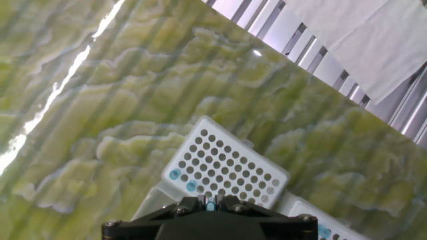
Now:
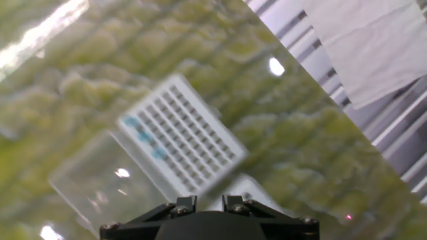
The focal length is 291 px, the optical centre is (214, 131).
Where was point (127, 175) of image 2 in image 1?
hidden
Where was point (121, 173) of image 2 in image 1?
hidden
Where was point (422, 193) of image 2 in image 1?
out of view
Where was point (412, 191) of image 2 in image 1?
out of view
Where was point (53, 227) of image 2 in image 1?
out of view
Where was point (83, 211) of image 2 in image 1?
out of view
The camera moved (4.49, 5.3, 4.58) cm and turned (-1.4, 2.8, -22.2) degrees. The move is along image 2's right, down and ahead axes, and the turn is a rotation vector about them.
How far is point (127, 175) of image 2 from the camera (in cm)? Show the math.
Match in image 1: hidden, so can't triangulate
Depth ≈ 31.9 cm
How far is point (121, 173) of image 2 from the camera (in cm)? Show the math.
Match in image 1: hidden, so can't triangulate
Depth ≈ 31.9 cm
